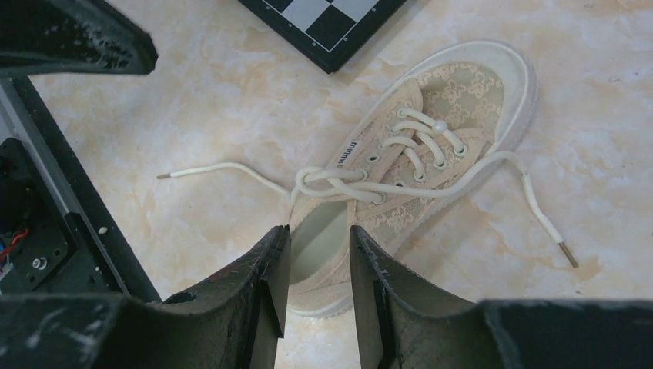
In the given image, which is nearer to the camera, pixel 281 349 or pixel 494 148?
pixel 494 148

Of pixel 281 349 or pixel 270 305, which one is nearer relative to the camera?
pixel 270 305

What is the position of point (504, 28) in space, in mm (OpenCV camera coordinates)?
(149, -133, 276)

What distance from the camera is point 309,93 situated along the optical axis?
0.317 metres

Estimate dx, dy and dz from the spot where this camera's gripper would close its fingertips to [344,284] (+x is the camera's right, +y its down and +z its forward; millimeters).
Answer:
(15, 41, 61)

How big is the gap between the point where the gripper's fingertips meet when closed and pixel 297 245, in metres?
0.069

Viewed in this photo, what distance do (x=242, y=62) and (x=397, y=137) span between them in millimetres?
210

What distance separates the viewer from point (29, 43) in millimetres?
108

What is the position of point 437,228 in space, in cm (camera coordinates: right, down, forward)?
(8.5, 3.3, 25.8)

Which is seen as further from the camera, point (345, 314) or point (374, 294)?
point (345, 314)

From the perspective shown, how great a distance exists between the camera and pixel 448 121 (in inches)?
9.39

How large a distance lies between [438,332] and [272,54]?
341 millimetres

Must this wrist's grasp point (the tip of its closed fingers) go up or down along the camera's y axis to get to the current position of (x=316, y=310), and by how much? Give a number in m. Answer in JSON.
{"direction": "down", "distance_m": 0.061}

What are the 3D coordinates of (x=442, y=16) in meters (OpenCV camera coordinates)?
(0.103, -0.152, 0.294)

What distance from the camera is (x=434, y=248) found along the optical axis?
0.838 ft

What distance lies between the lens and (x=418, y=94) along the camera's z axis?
0.762ft

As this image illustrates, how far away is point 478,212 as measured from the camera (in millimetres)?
252

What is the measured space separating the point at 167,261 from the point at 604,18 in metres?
0.428

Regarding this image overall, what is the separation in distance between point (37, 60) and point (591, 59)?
33.6 centimetres

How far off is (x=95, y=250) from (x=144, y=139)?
5.17 inches

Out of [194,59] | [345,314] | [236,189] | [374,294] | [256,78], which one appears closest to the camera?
[374,294]

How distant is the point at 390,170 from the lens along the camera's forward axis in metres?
0.212

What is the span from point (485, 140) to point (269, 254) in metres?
0.172

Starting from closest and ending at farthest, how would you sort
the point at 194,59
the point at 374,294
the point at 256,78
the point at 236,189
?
1. the point at 374,294
2. the point at 236,189
3. the point at 256,78
4. the point at 194,59

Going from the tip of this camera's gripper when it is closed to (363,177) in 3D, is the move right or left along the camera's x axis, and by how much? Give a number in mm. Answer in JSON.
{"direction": "right", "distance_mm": 26}

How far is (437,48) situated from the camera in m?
0.289

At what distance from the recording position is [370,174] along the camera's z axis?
8.04 inches
